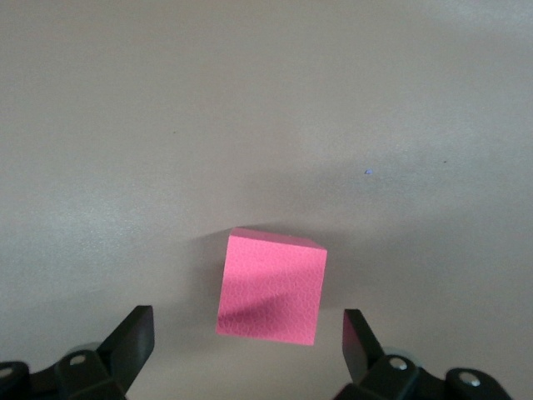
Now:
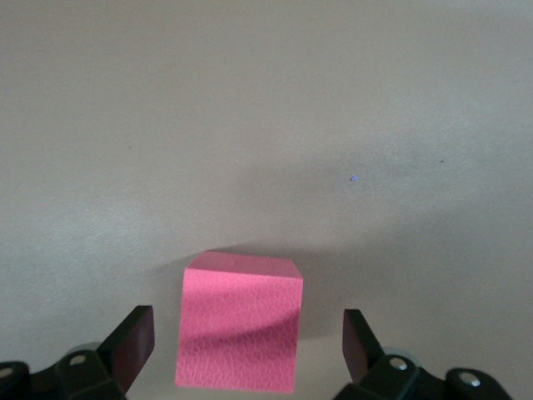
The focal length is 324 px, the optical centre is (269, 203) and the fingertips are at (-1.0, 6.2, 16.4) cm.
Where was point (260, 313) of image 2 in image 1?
[290, 276]
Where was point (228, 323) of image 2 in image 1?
[262, 284]
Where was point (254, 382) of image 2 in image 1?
[282, 333]
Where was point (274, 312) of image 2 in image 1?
[301, 276]
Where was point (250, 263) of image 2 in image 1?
[278, 238]
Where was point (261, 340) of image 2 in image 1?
[290, 299]
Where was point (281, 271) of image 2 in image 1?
[307, 244]
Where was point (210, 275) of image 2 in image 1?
[251, 242]
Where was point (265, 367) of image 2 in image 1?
[292, 322]
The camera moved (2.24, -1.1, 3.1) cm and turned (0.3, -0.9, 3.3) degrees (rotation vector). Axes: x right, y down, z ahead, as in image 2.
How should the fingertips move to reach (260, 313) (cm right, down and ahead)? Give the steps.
Same point in image 1: (290, 276)
Lens distortion: small
With the camera's turn undone = (290, 276) rotated by (-0.3, 0.9, -3.3) degrees = (299, 276)
Disparity in x = 299 - 260 = 39 px
Pixels from centre = 299 - 269 = 30 px
Depth = (focal length × move right - pixels from centre × move ahead) / disparity = (324 × 2.24 - 30 × 3.1) / 39 = (725.76 - 93) / 39 = 632.76 / 39 = 16.2 cm
Right of the camera = (x - centre x) × depth / focal length = (260 - 269) × 16.2 / 324 = -0.4 cm
Down from the camera = (y - centre y) × depth / focal length = (313 - 203) × 16.2 / 324 = 5.5 cm
From the fingertips = (right, down, depth) - fingertips = (-0.4, 5.5, 16.2) - (-1.0, 6.2, 16.4) = (0.6, -0.7, -0.2) cm
Would closing now pinch that exact spot? yes
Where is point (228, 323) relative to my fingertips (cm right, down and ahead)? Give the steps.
Same point in image 1: (262, 284)
Lens distortion: small
With the camera's turn undone = (262, 284) rotated by (-0.3, 0.9, -3.3) degrees = (272, 286)
Disparity in x = 272 - 228 = 44 px
Pixels from centre = 272 - 269 = 3 px
Depth = (focal length × move right - pixels from centre × move ahead) / disparity = (324 × 2.24 - 3 × 3.1) / 44 = (725.76 - 9.3) / 44 = 716.46 / 44 = 16.3 cm
Right of the camera = (x - centre x) × depth / focal length = (228 - 269) × 16.3 / 324 = -2.1 cm
Down from the camera = (y - centre y) × depth / focal length = (323 - 203) × 16.3 / 324 = 6.0 cm
From the fingertips = (right, down, depth) - fingertips = (-2.1, 6.0, 16.3) - (-1.0, 6.2, 16.4) = (-1.1, -0.2, -0.1) cm
Would closing now pinch that exact spot? yes
